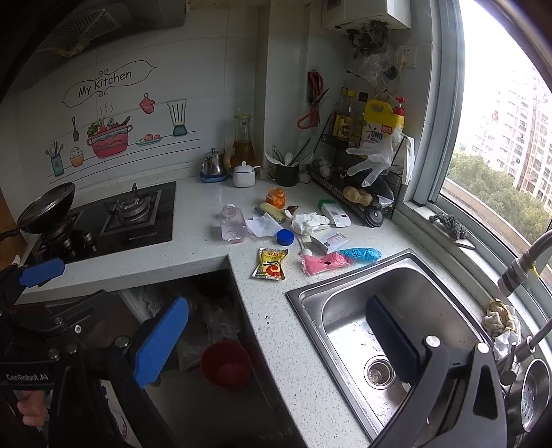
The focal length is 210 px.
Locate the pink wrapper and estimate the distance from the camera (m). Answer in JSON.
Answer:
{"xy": [319, 264], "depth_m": 0.447}

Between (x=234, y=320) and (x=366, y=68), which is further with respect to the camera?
(x=234, y=320)

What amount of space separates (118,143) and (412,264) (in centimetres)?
114.6

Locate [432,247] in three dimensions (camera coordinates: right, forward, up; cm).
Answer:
(46.7, 50.6, -4.0)

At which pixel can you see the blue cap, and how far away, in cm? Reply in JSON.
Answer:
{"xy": [285, 237], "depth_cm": 51.6}

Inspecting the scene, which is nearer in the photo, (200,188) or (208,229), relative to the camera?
(208,229)

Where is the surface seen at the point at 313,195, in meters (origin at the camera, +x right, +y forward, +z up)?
(0.134, 0.757, 0.143)

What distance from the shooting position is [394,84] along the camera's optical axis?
0.475 meters

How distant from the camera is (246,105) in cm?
77.6

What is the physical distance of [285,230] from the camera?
1.756 feet

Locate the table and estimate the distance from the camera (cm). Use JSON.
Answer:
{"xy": [276, 331], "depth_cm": 33.1}

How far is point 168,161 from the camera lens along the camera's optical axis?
2.586 ft

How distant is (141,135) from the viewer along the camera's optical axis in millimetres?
670

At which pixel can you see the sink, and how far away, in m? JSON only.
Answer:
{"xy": [348, 286], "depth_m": 0.422}

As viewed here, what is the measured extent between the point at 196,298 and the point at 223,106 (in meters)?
0.773

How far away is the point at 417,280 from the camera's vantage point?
1.529ft

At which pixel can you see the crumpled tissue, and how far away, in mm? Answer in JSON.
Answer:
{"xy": [307, 222], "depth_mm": 537}

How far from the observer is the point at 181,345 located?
32.29 inches

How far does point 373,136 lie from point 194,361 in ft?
3.800

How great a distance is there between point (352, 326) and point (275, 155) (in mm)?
670

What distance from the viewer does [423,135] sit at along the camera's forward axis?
0.472 m

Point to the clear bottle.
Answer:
(233, 222)

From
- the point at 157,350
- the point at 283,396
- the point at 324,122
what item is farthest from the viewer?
the point at 324,122
